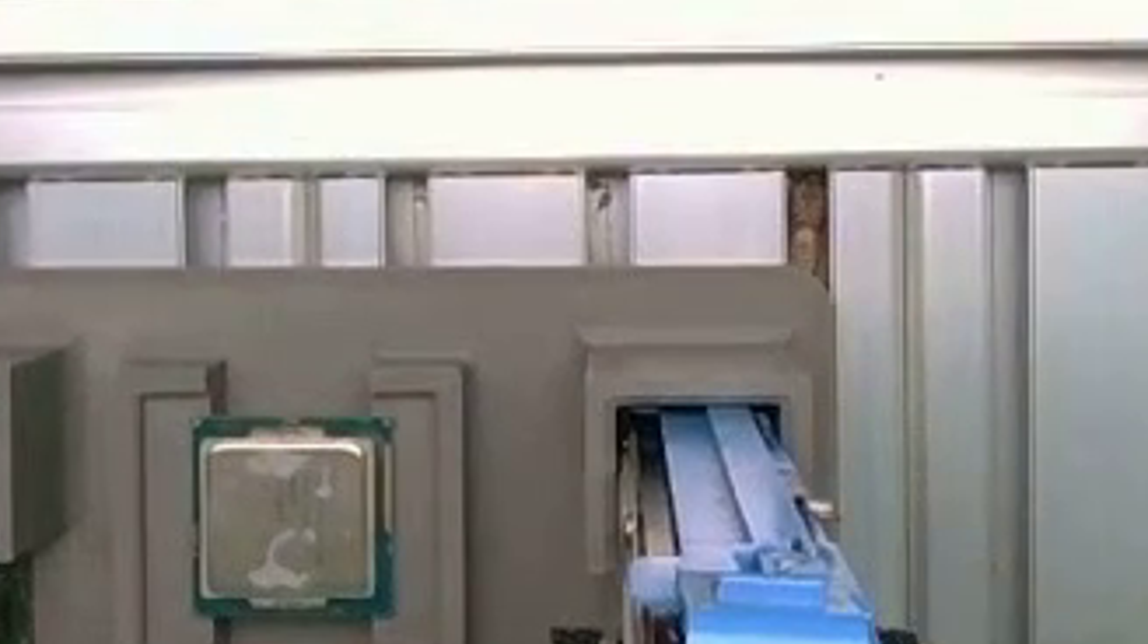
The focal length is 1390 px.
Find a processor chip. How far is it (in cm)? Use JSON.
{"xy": [295, 530], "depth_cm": 25.5}
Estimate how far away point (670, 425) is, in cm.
22.7
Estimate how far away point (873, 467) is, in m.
0.279
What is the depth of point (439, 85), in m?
0.276
